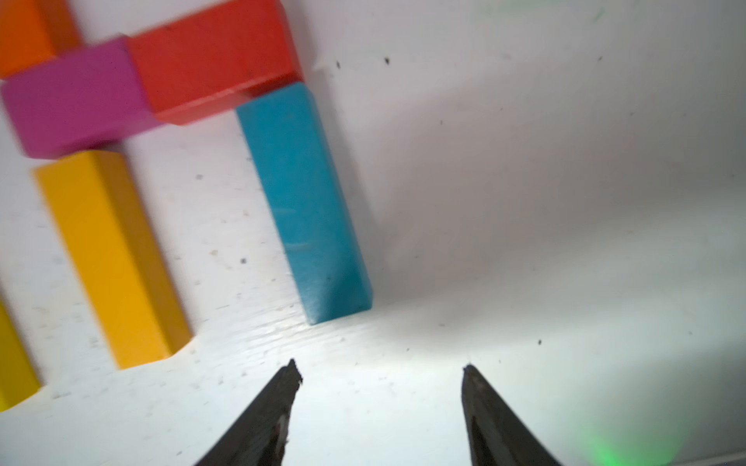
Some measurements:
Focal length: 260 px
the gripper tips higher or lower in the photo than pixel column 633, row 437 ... higher
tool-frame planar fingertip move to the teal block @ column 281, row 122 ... 4 cm to the left, 8 cm up
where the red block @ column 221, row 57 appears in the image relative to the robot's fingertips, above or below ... above
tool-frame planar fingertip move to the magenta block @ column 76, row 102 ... 11 cm to the left, 8 cm up
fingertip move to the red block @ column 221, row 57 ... 6 cm to the left, 10 cm up, 5 cm forward
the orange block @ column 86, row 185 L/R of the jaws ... left
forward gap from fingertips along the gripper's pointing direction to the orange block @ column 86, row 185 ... 4 cm
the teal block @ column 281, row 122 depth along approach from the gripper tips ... 4 cm
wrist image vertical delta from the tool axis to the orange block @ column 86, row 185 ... 6 cm up
